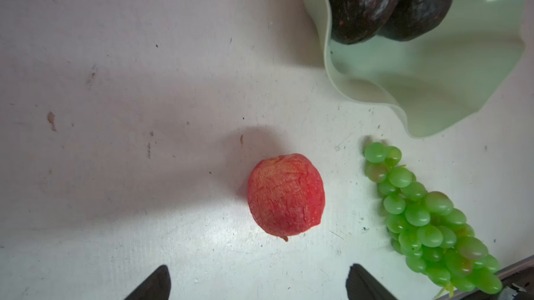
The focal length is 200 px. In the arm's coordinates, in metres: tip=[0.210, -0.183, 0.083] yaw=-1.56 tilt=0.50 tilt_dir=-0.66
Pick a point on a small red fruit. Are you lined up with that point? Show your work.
Small red fruit: at (285, 195)
Where the gripper would land: (225, 223)
Offset right in the image ~ 0.027 m
Offset up in the image ~ 0.032 m
Image right, in the arm's axes = (cos(yaw), sin(yaw)) = (cos(-1.56), sin(-1.56)) = (0.011, -1.000)
Image up, in the arm's axes = (-sin(yaw), cos(yaw)) = (1.000, 0.011)
Move = offset right * image right + offset up * image up = 0.027 * (0.011, -1.000) + 0.032 * (1.000, 0.011) = (0.032, -0.027) m
New position = tip + move = (0.210, -0.183) + (0.032, -0.027) = (0.242, -0.210) m
Distance to move = sqrt(0.032**2 + (-0.027)**2) = 0.042 m
Lined up (within 0.02 m)? 0.042 >= 0.02, so no
